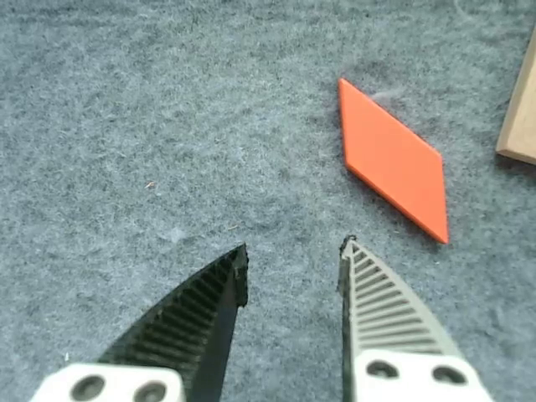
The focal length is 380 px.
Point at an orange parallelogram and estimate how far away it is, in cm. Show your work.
Position in the image: (386, 154)
Edge pixels: (372, 187), (414, 134)
Size in pixels = sqrt((414 - 372)^2 + (187 - 134)^2) = 68 px
Actual size: about 2.5 cm
Depth = focal length * actual size / size in pixels = 380 * 2.5 / 68 = 14.0 cm
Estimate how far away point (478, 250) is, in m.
0.148
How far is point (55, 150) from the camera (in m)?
0.171
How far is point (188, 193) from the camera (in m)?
0.161
